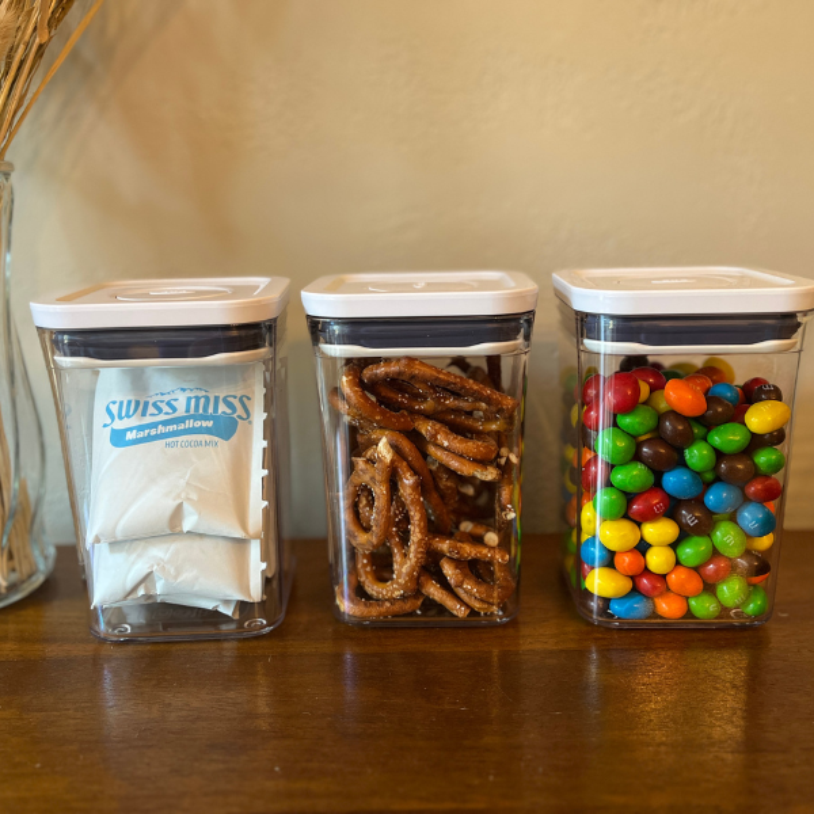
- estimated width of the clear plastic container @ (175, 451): 10.0 centimetres.
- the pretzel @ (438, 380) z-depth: 48.7 centimetres.
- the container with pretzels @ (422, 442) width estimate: 9.0 centimetres.
